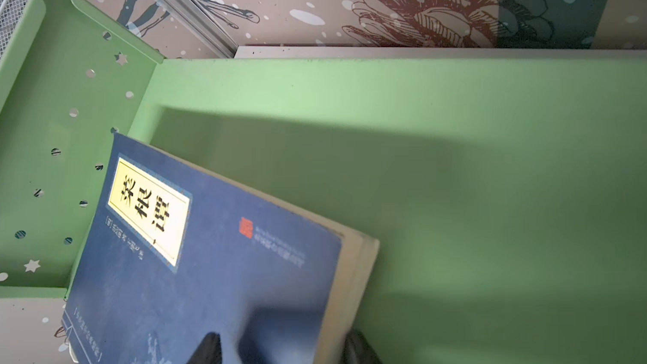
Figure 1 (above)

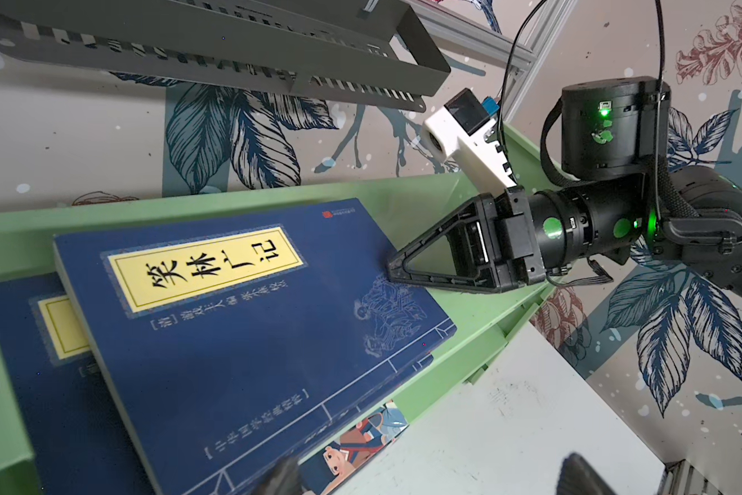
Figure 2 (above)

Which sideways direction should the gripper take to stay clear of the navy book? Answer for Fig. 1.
right
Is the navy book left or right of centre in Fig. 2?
left
